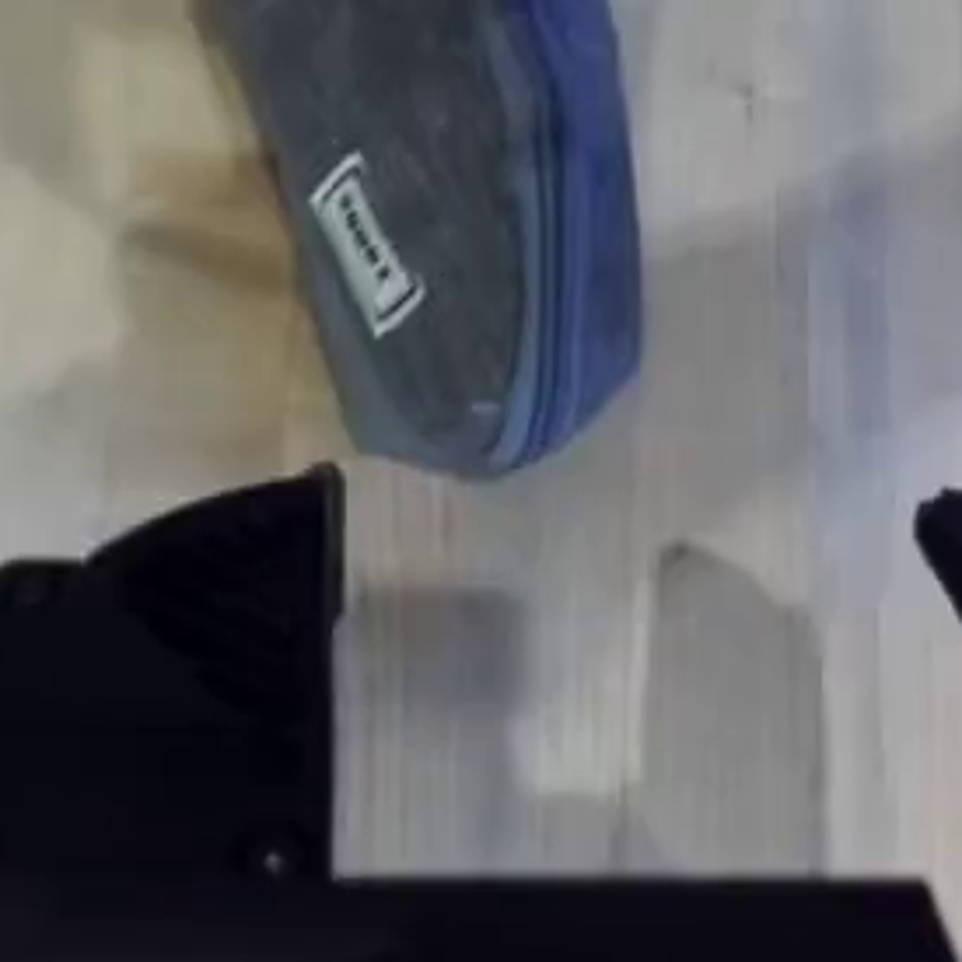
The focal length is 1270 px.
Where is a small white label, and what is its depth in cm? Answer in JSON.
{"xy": [386, 288], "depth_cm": 28.8}
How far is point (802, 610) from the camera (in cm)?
32.2
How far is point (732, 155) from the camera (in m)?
0.35
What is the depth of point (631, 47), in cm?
35.5
